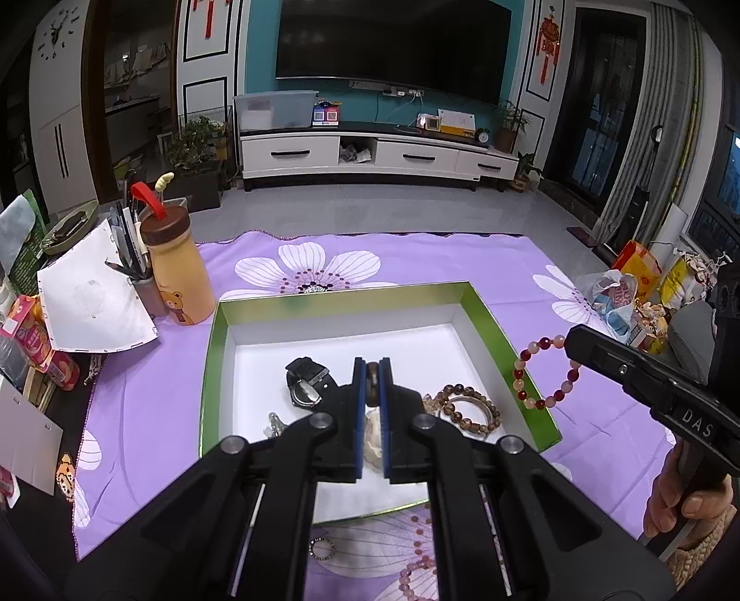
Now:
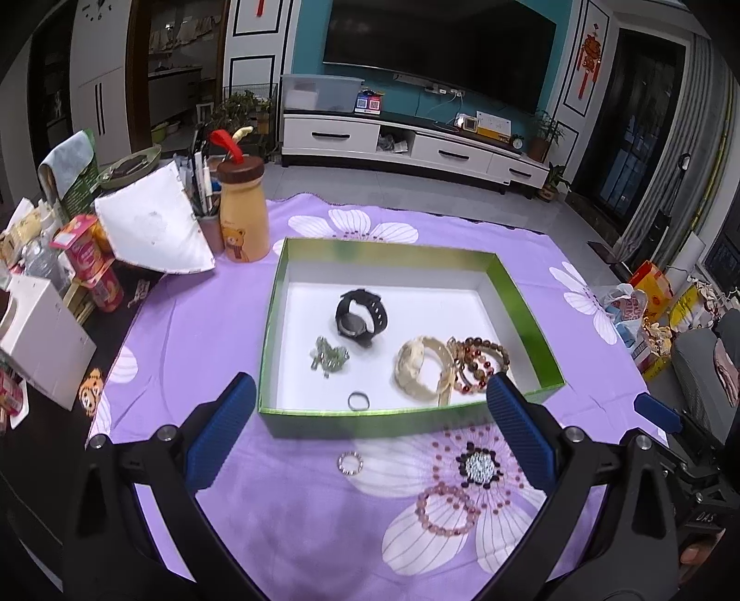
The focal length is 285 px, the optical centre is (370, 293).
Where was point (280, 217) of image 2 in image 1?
[226, 264]
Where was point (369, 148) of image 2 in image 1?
[331, 161]
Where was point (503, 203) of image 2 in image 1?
[475, 200]
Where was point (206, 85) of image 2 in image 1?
[165, 114]
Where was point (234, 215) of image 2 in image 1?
[167, 278]
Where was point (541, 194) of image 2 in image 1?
[513, 185]
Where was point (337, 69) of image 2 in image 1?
[291, 83]
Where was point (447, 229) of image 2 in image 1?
[413, 250]
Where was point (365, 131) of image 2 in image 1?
[325, 145]
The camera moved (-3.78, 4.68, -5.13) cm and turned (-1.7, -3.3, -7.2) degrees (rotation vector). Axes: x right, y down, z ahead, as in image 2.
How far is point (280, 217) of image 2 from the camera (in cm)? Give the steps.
Same point in image 1: (226, 264)
Lens distortion: too large to triangulate
Estimated depth: about 46.6 cm
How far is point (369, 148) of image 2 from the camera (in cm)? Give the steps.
Same point in image 1: (331, 161)
Lens distortion: too large to triangulate
Estimated depth: about 166.1 cm
